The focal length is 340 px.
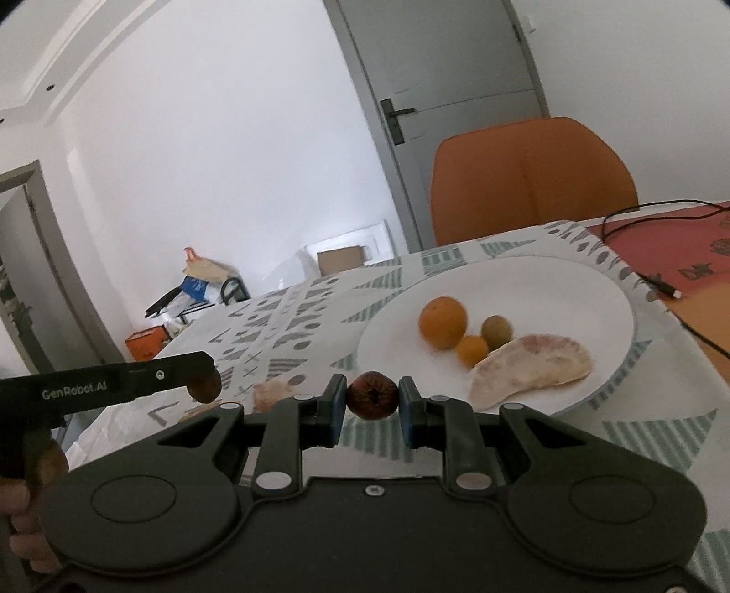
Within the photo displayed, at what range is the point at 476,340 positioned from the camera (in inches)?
9.34

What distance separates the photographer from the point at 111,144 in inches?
63.52

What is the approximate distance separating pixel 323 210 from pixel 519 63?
1265 millimetres

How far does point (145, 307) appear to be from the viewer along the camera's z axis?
7.089 feet

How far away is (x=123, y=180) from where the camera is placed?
1.728 metres

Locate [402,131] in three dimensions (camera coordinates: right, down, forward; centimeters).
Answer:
(13.0, -81.0, 147.5)

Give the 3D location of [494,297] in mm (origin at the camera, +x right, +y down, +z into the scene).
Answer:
(108, -4, 295)

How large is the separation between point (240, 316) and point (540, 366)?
0.459 m

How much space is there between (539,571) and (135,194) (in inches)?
97.93

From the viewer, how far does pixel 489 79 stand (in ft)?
4.265

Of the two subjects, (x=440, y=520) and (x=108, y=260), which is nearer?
(x=440, y=520)

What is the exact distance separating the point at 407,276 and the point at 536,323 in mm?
204

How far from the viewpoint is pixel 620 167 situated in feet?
1.789

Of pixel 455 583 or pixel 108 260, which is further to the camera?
pixel 108 260

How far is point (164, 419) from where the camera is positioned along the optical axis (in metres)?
0.309

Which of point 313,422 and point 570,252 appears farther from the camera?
point 570,252

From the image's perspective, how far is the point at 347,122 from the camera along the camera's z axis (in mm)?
1490

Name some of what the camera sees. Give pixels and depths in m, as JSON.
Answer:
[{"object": "peeled pomelo segment", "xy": [534, 369], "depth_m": 0.199}, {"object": "wrinkled dark red fruit", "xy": [372, 394], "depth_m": 0.123}, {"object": "kiwi-like fruit", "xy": [496, 332], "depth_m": 0.241}, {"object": "white plate", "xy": [593, 292], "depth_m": 0.225}]
